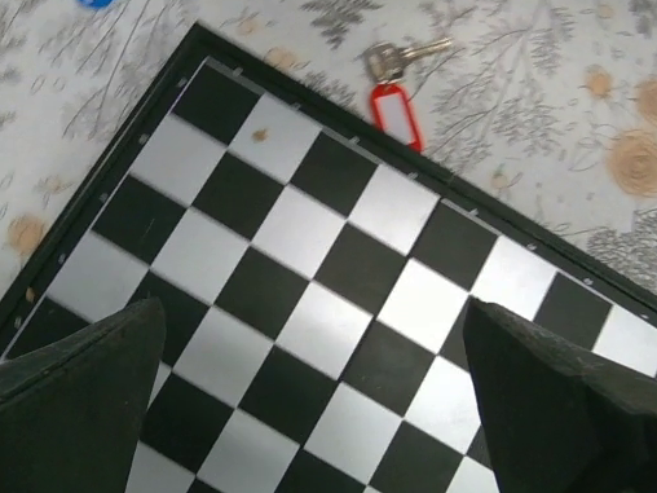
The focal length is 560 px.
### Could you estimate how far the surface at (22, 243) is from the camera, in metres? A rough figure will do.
0.28 metres

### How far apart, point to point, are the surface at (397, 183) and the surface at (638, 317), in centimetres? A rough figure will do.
15 centimetres

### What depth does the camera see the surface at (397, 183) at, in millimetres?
290 millimetres

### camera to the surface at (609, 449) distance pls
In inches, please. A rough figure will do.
3 inches

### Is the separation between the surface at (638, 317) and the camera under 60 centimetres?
yes

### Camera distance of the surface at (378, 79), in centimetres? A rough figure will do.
32 centimetres

